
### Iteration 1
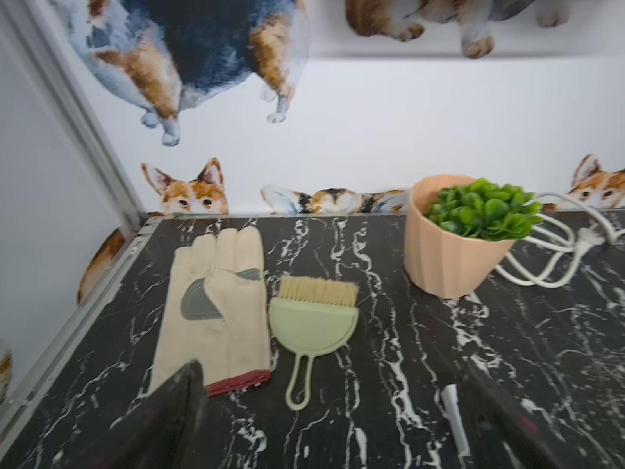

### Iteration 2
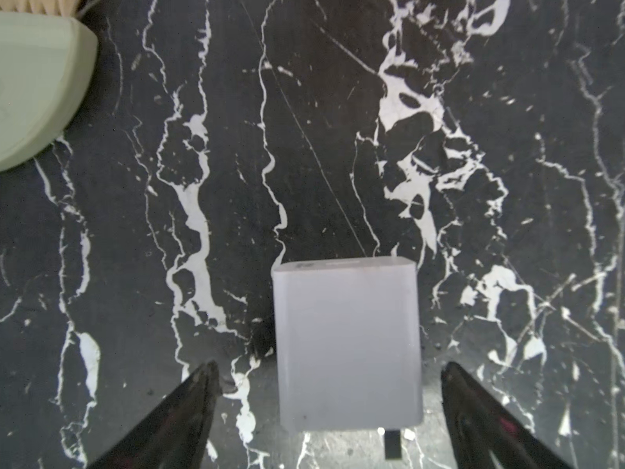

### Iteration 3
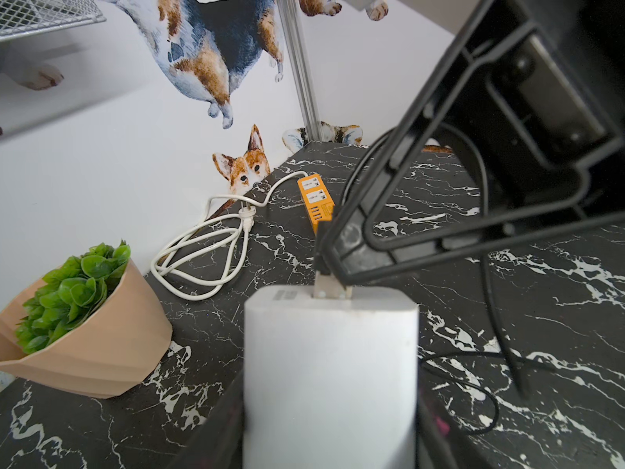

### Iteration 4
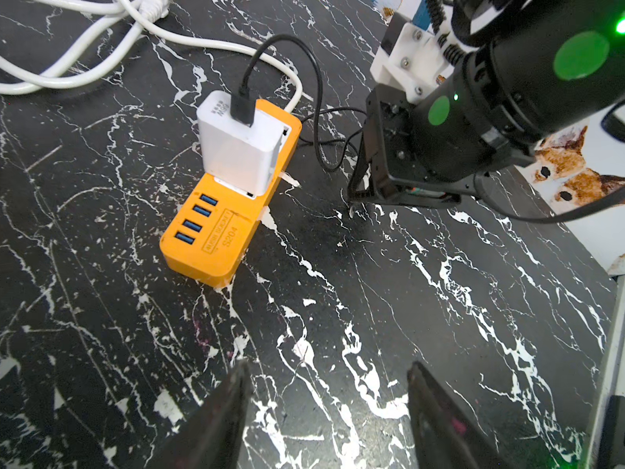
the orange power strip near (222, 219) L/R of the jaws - Left
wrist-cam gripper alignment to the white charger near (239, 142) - Left 2.2 inches, up 2.3 inches
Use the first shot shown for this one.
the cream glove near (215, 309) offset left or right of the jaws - Left 6.0 inches
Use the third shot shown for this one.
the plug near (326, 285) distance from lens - 3.0 inches
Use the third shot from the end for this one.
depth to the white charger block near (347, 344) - 3.5 inches
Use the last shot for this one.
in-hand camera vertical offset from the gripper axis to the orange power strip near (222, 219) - Up 0.3 inches
